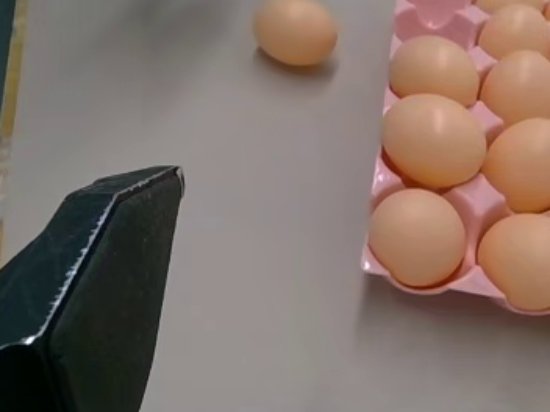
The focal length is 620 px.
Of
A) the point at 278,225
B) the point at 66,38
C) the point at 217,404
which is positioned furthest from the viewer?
the point at 66,38

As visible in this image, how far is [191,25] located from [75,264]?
1.065ft

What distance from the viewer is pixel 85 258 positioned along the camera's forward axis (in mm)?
68

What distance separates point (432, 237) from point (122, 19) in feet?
0.772

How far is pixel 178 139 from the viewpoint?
31.4cm

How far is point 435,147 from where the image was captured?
0.846ft

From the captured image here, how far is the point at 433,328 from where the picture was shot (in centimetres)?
25.6

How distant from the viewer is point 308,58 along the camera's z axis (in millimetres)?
335

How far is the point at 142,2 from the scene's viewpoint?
380mm

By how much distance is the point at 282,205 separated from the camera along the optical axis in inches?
11.54

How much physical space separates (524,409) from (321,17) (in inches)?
8.65

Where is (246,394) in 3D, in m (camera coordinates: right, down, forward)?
(-0.010, 0.068, 0.234)

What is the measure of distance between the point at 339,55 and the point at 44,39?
168 millimetres

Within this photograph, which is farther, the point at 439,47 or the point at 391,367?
the point at 439,47

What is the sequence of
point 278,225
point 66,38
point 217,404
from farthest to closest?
point 66,38 > point 278,225 > point 217,404

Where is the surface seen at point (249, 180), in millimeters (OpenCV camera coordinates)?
(-12, -13, 301)

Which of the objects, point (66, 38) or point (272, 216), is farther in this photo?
point (66, 38)

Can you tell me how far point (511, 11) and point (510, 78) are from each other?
57mm

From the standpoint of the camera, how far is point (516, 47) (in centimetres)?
31.9

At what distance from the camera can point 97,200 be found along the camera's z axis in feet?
0.255

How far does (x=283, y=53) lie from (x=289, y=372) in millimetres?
173

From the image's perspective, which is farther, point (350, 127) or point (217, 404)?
point (350, 127)

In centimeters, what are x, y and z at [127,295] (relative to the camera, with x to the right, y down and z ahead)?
(-1.7, 1.1, 7.7)
